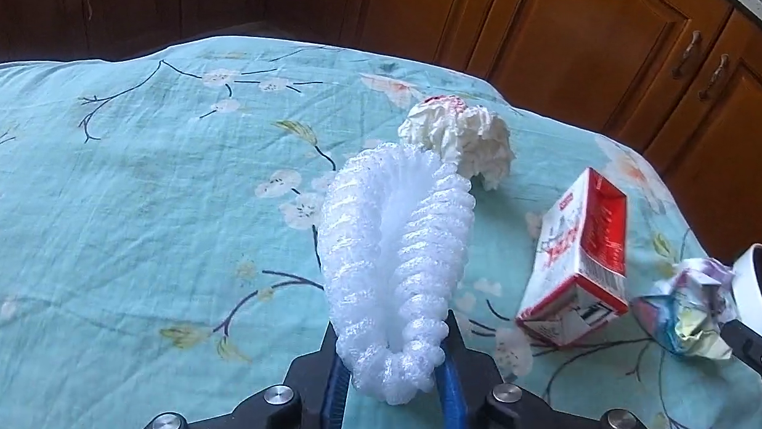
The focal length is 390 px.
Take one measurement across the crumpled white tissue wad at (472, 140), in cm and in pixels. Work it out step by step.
Actual size ≈ 7.2 cm
Edge pixels: (412, 106), (511, 163)
Size in the image = sqrt((511 - 412)^2 + (163 - 106)^2) = 114 px
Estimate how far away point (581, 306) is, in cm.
16.2
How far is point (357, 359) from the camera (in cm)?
9.7
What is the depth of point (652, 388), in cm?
17.9
